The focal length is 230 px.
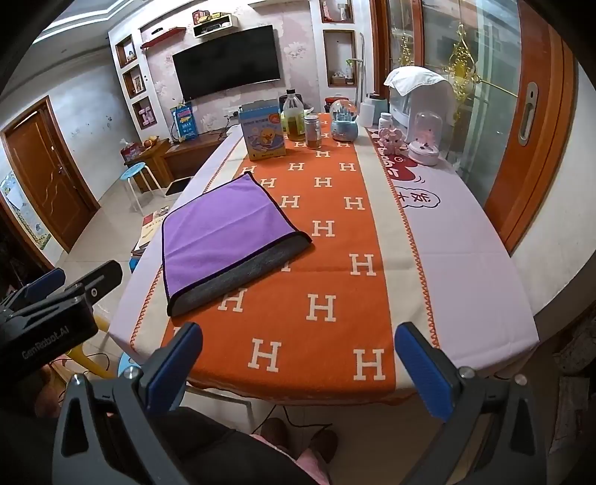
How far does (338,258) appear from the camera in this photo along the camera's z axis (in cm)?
40.2

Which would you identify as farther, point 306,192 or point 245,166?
point 245,166

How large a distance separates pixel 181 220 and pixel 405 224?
1.752ft

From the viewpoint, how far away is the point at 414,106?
0.559 meters

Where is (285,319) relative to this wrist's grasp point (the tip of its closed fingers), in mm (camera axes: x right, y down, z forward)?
(-22, 59, 210)

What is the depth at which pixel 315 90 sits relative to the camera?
1.838 m

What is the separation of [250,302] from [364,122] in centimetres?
87.3

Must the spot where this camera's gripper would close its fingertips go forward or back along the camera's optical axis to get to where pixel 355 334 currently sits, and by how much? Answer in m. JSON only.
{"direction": "forward", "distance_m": 0.182}

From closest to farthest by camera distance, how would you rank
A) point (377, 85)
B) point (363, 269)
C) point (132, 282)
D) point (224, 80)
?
1. point (363, 269)
2. point (132, 282)
3. point (377, 85)
4. point (224, 80)

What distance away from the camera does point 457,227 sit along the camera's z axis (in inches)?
16.64

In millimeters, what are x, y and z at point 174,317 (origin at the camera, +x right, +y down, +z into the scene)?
(-224, 107, 356)

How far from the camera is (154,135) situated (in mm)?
2102

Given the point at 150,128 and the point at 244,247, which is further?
the point at 150,128

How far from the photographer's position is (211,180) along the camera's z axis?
64.7cm

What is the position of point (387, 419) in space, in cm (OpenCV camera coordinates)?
(39.7, 72.6, 78.0)

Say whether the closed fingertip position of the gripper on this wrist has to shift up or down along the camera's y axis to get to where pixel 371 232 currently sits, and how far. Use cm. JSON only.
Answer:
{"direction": "up", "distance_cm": 8.6}

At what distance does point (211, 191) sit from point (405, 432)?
47.86 inches

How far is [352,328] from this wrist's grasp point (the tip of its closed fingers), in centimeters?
21.4

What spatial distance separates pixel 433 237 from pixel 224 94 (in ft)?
8.146

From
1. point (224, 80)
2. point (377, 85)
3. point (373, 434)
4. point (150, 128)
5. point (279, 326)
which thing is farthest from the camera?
point (150, 128)

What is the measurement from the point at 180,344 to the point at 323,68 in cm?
237.4

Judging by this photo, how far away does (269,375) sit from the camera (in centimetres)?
28.5

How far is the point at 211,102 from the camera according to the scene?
1948 mm

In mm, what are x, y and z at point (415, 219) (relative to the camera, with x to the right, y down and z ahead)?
(256, -83, 448)

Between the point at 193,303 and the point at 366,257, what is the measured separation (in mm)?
314

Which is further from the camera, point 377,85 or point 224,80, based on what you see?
point 224,80

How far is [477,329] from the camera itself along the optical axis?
0.276 metres
